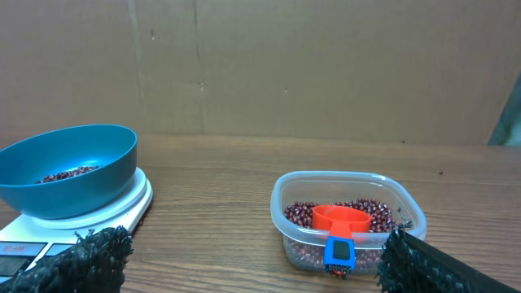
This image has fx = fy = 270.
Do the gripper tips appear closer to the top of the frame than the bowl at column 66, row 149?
No.

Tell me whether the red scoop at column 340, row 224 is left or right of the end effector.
The answer is right.

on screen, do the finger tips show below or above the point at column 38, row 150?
In the picture, the finger tips are below the point at column 38, row 150.

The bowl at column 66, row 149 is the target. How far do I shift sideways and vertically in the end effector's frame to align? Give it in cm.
The gripper should go 29.7 cm left and 10.1 cm down.

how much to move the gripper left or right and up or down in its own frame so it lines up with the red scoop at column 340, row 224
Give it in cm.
Move 8.1 cm right and 11.0 cm down.

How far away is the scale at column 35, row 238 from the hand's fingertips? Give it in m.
roughly 0.348 m

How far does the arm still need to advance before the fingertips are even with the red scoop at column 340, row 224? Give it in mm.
Around 136 mm forward.

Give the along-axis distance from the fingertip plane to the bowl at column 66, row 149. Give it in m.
Still 0.290 m.

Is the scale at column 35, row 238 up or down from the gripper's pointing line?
It's down.

